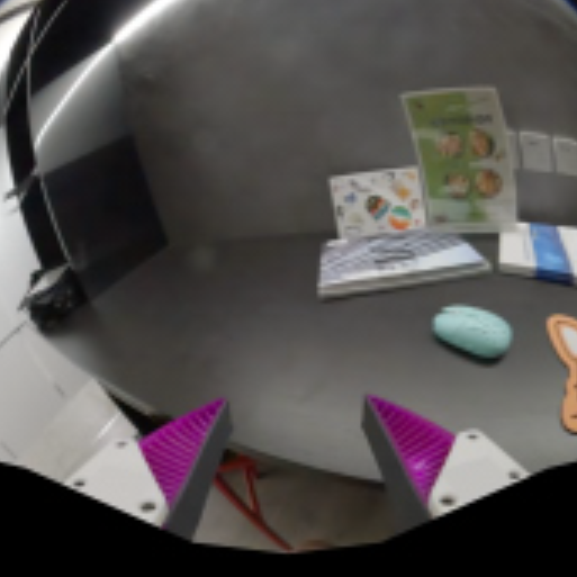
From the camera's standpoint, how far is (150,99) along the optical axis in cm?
77.1

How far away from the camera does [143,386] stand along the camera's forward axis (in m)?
0.377

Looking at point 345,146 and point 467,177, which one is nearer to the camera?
point 467,177

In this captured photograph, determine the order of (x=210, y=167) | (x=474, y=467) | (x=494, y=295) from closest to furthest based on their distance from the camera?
1. (x=474, y=467)
2. (x=494, y=295)
3. (x=210, y=167)

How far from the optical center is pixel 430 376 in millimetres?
285

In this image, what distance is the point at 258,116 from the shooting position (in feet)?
2.225

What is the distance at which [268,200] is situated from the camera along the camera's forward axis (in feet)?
2.607

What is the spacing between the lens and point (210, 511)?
98.9 cm

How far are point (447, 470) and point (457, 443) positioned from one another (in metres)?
0.019

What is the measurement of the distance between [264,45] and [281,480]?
1555 millimetres

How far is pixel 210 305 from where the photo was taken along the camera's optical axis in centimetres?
55.6

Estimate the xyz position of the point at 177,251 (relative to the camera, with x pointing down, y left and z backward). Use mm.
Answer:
(-128, 385, -966)

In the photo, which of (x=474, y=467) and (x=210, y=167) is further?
(x=210, y=167)

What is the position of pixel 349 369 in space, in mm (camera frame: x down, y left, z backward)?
(94, -70, -329)

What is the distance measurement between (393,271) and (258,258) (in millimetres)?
354

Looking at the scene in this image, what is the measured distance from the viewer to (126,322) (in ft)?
1.890

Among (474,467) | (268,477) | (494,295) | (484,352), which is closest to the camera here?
(474,467)

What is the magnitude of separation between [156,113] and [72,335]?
741mm

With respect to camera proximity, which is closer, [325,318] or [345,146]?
[325,318]

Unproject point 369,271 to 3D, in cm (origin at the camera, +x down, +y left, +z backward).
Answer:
(-2.9, -13.9, -49.6)

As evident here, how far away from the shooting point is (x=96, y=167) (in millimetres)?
748

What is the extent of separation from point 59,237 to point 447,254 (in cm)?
98.5

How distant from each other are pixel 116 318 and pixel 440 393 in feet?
2.165
